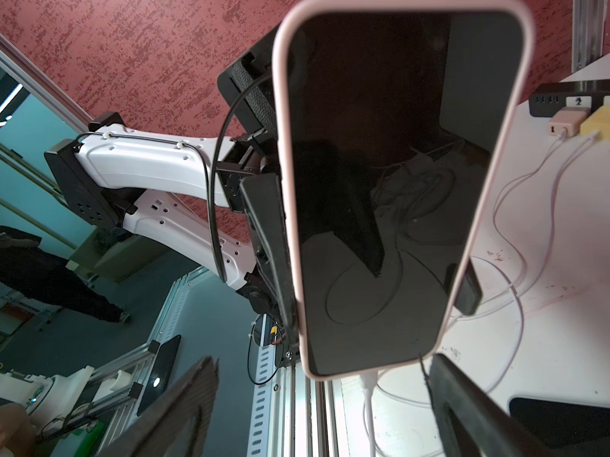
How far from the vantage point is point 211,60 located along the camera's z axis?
0.543 metres

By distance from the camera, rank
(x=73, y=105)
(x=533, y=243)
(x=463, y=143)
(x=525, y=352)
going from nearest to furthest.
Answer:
(x=463, y=143) < (x=525, y=352) < (x=533, y=243) < (x=73, y=105)

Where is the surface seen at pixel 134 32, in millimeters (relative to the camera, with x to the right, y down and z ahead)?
(-334, -360, 515)

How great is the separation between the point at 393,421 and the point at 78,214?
0.484m

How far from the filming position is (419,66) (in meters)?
0.070

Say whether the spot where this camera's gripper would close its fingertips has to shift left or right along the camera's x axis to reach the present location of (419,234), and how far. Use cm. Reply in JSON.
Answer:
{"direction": "right", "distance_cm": 4.1}

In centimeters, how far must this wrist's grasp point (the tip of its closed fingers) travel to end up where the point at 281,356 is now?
42.0

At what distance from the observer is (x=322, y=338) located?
123 mm

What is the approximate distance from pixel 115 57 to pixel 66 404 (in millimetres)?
865

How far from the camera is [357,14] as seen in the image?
0.063 meters

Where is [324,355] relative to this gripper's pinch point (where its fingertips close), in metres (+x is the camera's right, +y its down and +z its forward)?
(0.004, 0.010, 0.033)

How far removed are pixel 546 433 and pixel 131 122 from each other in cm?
85.2

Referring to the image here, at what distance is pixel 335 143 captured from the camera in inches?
3.24

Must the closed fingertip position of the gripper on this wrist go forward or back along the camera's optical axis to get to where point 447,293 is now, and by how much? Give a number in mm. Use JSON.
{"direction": "forward", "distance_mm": 21}

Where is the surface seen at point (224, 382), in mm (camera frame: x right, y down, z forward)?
(-159, 288, 528)

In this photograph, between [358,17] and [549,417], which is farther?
[549,417]

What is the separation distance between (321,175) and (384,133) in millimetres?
24

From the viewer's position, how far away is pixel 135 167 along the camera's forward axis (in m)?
0.298

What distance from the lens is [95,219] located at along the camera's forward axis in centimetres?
36.0

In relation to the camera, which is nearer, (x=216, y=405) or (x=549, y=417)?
(x=549, y=417)

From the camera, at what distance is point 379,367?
13.8 centimetres

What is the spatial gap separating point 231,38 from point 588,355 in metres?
0.706

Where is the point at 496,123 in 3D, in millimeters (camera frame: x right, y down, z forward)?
(63, -32, 80)

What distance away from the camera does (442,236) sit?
104 mm

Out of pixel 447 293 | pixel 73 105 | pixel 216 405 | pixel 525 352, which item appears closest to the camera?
pixel 447 293

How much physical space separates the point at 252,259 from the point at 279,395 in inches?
8.58

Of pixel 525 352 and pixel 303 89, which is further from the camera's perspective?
pixel 525 352
